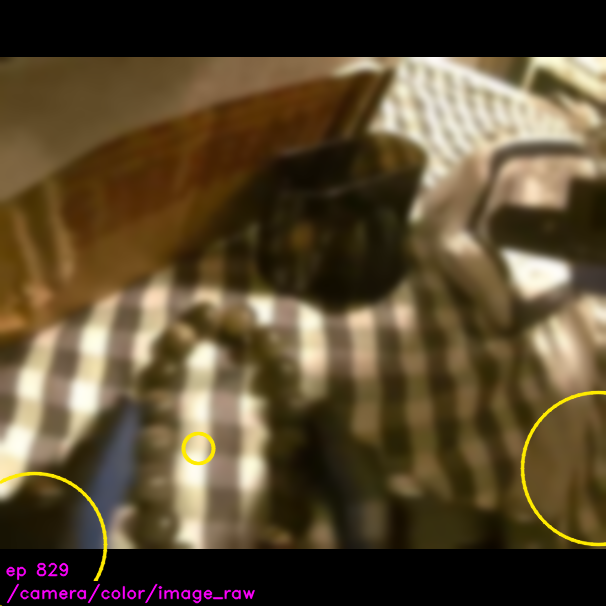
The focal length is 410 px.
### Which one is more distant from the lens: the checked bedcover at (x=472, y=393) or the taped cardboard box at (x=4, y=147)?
the checked bedcover

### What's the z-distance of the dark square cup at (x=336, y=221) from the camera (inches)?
~5.8 inches

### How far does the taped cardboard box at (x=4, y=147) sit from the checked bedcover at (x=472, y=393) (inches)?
~6.4 inches

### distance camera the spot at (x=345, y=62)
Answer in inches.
~4.9 inches

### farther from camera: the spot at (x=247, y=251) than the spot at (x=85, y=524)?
yes

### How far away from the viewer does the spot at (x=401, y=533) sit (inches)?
~2.7 inches

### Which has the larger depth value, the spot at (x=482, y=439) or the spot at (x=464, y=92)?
the spot at (x=464, y=92)

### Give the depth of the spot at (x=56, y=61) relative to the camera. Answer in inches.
~2.1 inches

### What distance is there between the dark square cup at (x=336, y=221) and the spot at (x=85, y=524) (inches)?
~4.9 inches

